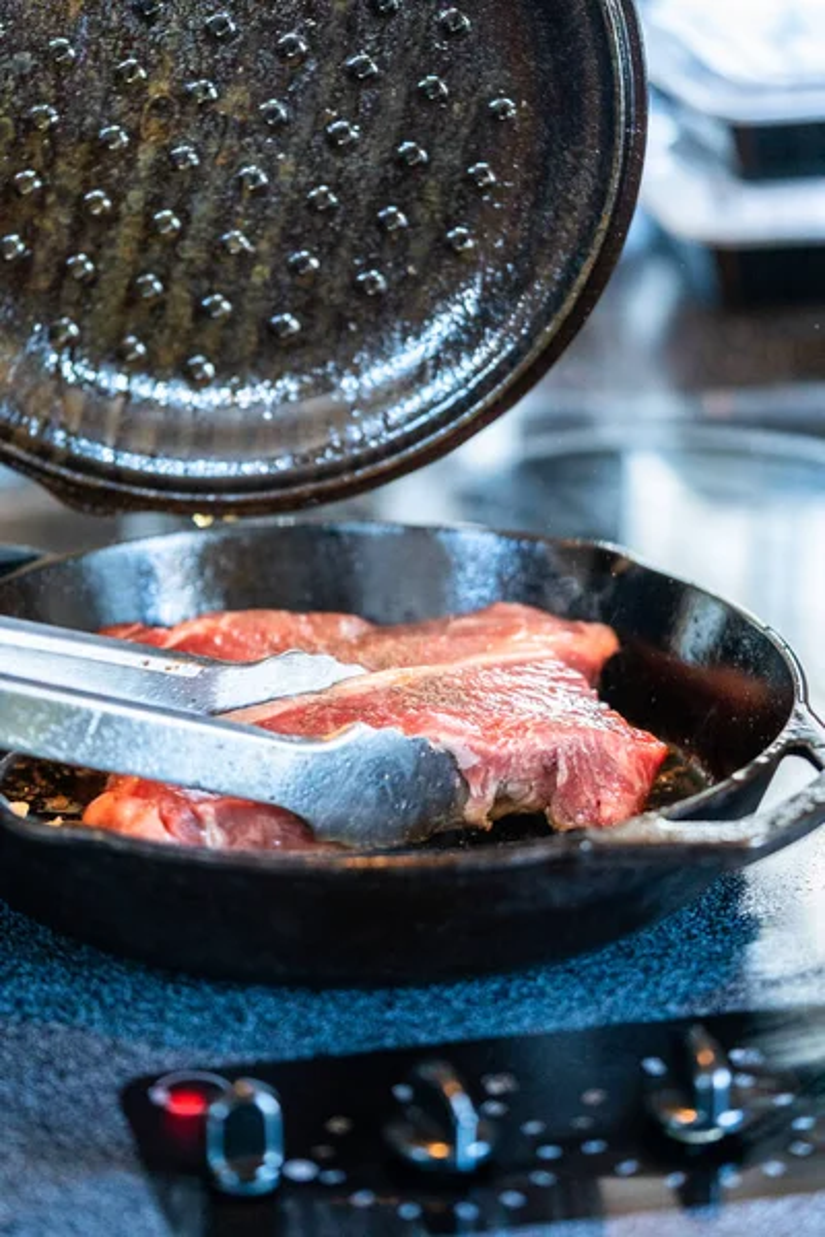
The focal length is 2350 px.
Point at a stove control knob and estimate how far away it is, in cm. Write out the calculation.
Pixel: (700, 1095)
Endpoints: (694, 1145), (708, 1033)
Size in the image = √((708 − 694)² + (1145 − 1033)²) = 113 px
Real size ≈ 3.4 cm
Distance = focal length × real size ÷ size in the image = 2350 × 3.4 ÷ 113 = 70.7 cm
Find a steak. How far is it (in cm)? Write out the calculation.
Pixel: (432, 697)
Endpoints: (110, 780), (654, 739)
Size in the image = √((654 − 110)² + (780 − 739)²) = 546 px
Real size ≈ 20.7 cm
Distance = focal length × real size ÷ size in the image = 2350 × 20.7 ÷ 546 = 89.1 cm
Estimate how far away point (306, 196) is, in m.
0.98
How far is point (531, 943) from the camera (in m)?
0.78
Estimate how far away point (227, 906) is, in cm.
75.8
